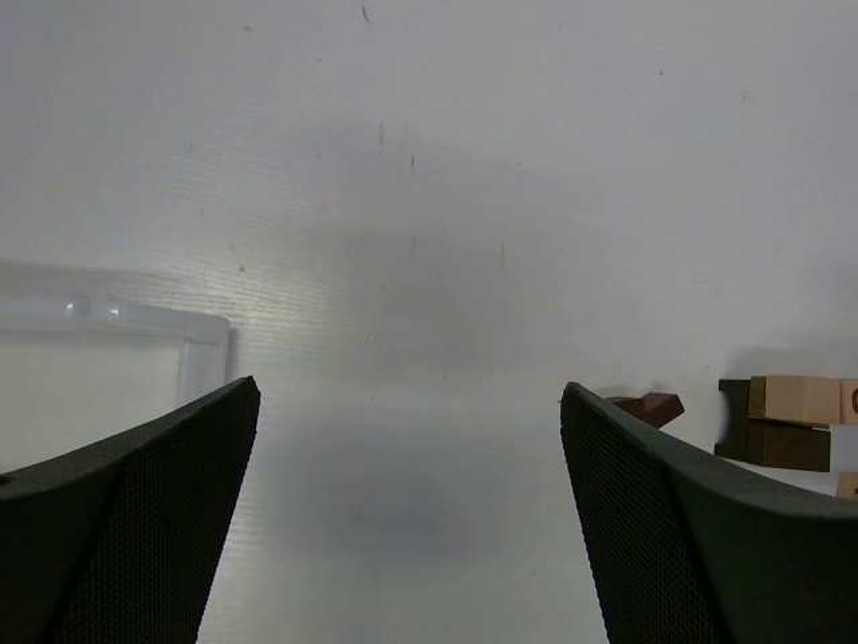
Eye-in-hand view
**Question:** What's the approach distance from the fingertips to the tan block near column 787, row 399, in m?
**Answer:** Still 0.104 m.

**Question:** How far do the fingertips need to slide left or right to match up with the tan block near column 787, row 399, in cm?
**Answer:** Roughly 24.4 cm right.

